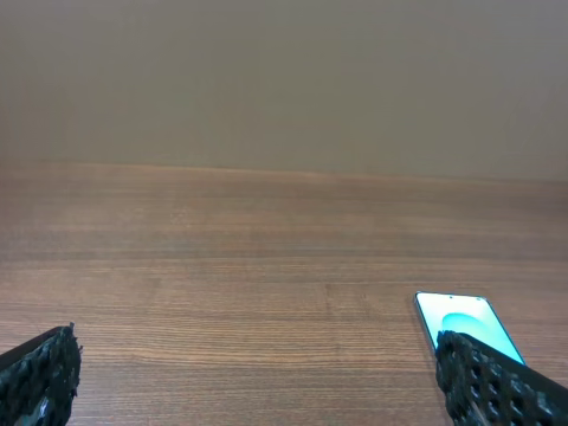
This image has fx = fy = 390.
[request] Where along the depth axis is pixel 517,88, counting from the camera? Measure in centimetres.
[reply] 58.1 centimetres
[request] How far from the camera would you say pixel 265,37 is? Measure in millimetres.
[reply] 517 millimetres
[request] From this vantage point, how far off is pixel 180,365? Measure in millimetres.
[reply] 293 millimetres
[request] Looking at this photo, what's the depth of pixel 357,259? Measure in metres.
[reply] 0.433 metres
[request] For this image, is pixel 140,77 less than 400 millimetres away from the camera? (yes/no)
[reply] no
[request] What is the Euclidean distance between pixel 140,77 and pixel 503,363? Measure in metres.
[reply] 0.559 metres
